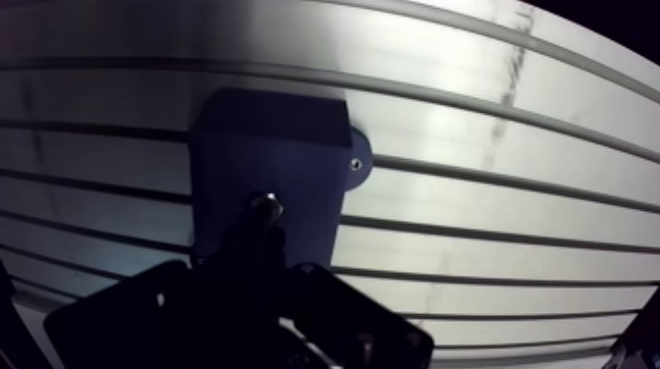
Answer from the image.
The surface at (575,210) and the surface at (151,205): distance? -> It comes to 342 mm.
how far away is the surface at (301,130) from the surface at (144,67) -> ~122 mm
How far from the camera would you say the surface at (144,67) is? -> 212 mm.
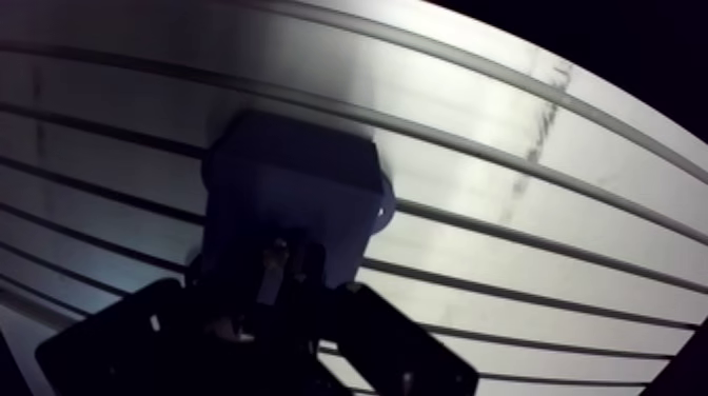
The surface at (114,217) and the surface at (283,139): distance? -> It comes to 170 mm.
how far away is the surface at (535,68) from the surface at (628,353) -> ~334 mm
How far from the camera would you say the surface at (41,334) is? -> 332 mm.
